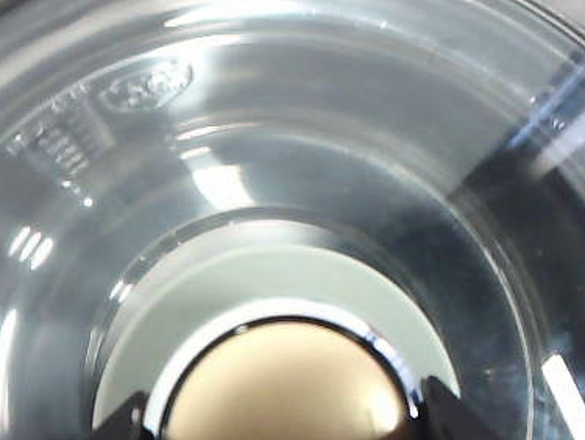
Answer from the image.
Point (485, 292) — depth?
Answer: 0.239 m
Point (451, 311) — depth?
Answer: 0.244 m
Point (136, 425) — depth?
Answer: 0.106 m
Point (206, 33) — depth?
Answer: 0.185 m
